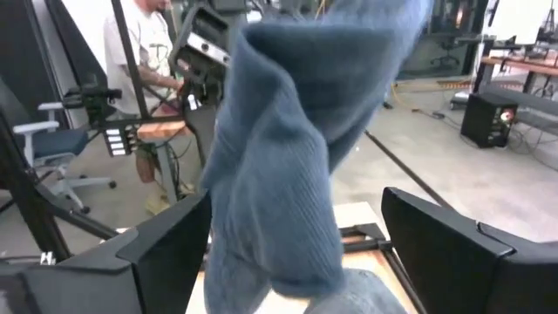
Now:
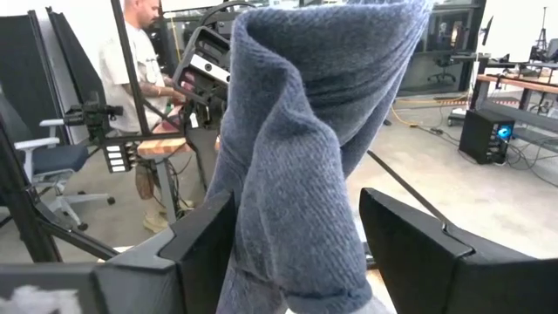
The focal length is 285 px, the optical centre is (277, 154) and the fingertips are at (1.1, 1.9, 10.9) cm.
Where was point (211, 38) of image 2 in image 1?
[208, 17]
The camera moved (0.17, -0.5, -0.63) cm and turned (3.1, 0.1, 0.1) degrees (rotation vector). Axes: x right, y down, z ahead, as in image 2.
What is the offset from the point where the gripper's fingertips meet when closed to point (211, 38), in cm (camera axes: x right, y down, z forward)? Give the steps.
In image 1: (208, 17)
Lens distortion: small
Corrected for the turn = (208, 17) rotated by (-3.1, -0.1, -0.1) degrees = (209, 36)
Shift in x = 209 − 211 = -2 px, too small to triangulate
Estimated depth ≈ 24.4 cm
Right of the camera = (x − centre x) × depth ÷ focal length = (211 − 277) × 24.4 ÷ 285 = -5.7 cm
Down from the camera = (y − centre y) × depth ÷ focal length = (38 − 154) × 24.4 ÷ 285 = -9.9 cm
From the fingertips = (right, down, depth) − fingertips = (-5.7, -9.9, 24.4) − (1.1, 1.9, 10.9) = (-6.8, -11.8, 13.5) cm
Is that point where the fingertips would close? no
